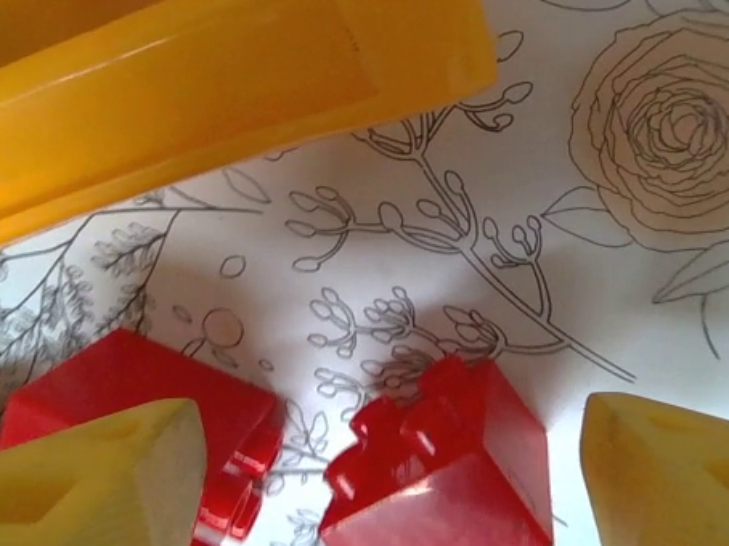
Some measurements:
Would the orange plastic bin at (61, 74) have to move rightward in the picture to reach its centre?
yes

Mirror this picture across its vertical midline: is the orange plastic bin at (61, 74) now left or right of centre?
right

